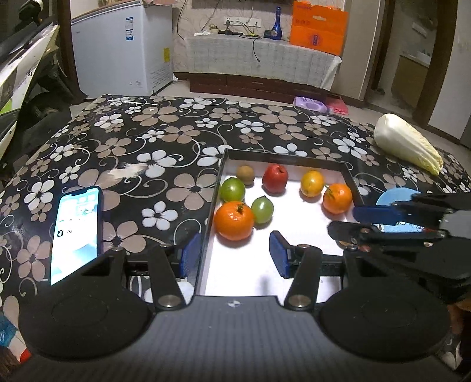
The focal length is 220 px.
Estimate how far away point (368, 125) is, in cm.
50.8
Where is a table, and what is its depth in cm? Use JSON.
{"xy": [165, 152], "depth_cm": 34.9}
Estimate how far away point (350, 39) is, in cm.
149.8
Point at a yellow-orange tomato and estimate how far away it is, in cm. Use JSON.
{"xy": [312, 183], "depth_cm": 27.2}
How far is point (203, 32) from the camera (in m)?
1.593
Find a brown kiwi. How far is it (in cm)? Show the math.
Position in the image: (245, 174)
Opposite edges: (235, 175), (254, 175)
Apparent span = 254 - 235 = 19 px
Physical span ≈ 2.5 cm
Depth = focal length · physical span / apparent span = 220 · 2.5 / 19 = 28.9 cm
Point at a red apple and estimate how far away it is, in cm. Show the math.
Position in the image: (275, 178)
Opposite edges: (262, 176), (286, 183)
Apparent span = √((286 - 262)² + (183 - 176)²) = 25 px
Physical span ≈ 3.2 cm
Depth = focal length · physical span / apparent span = 220 · 3.2 / 25 = 28.2 cm
